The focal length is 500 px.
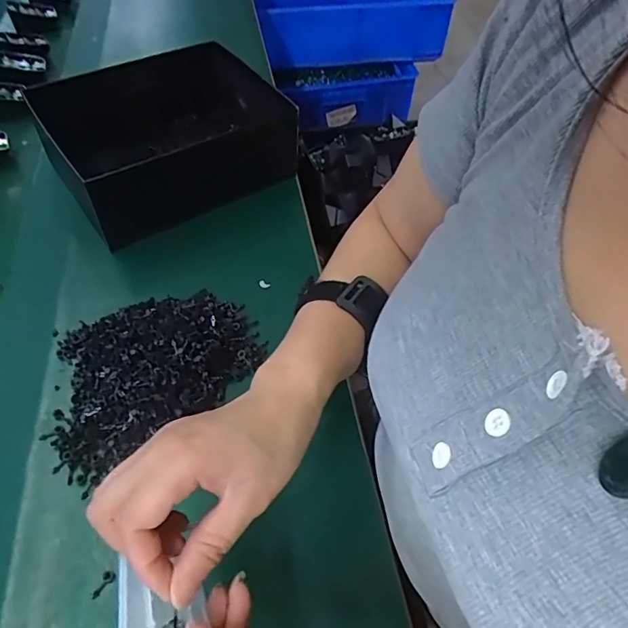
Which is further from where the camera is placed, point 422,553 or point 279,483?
point 422,553

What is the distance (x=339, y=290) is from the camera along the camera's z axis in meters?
0.343

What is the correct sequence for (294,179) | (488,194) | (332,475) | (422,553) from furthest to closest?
(294,179)
(332,475)
(422,553)
(488,194)

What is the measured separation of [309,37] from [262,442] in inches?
42.33

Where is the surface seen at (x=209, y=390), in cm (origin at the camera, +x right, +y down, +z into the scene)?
(-8.3, 6.2, 39.6)

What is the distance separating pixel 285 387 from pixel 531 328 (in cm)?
13.8

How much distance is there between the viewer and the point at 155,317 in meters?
0.420

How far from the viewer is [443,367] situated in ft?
0.768

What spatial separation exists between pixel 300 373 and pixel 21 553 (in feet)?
0.721

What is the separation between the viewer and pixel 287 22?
1.045 m

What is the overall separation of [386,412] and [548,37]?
0.616 feet

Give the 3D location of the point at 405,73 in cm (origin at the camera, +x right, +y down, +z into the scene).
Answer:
(21.2, -55.4, 114.1)

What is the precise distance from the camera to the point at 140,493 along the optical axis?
23.5cm

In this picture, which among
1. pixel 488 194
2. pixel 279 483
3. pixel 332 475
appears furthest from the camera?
pixel 332 475

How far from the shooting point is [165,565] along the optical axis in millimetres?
238

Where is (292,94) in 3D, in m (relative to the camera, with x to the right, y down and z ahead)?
(-0.049, -0.506, 1.143)

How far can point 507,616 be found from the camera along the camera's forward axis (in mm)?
190

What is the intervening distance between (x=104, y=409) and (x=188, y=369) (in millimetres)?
69

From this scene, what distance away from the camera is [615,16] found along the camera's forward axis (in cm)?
19.0

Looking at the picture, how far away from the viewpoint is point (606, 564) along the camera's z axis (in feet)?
0.560

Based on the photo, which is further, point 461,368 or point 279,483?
point 279,483

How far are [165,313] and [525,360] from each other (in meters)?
0.307

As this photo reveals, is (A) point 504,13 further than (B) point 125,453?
No
